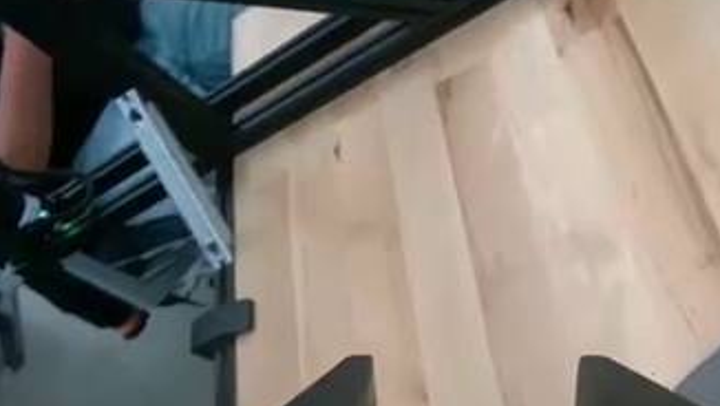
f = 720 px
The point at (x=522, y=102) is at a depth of 48 centimetres.
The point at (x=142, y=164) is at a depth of 70 centimetres.
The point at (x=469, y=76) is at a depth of 52 centimetres.
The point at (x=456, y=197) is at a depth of 47 centimetres.
